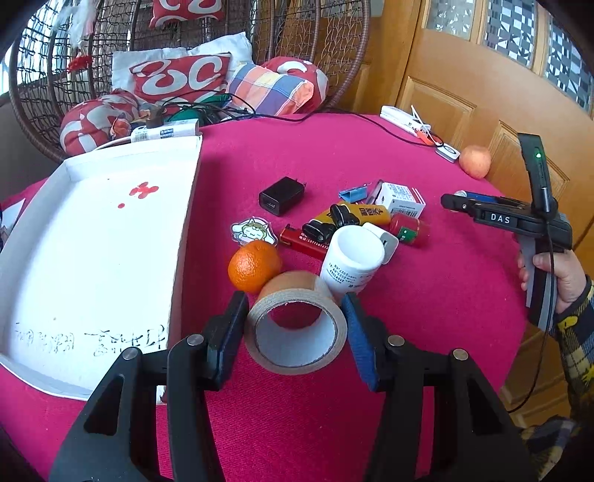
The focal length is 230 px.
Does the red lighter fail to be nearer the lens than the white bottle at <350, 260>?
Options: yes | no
yes
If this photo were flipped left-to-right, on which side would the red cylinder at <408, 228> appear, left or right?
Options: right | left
left
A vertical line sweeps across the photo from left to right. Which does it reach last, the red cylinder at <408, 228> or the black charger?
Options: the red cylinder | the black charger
the red cylinder
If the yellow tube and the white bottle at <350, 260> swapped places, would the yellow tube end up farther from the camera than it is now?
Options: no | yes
no
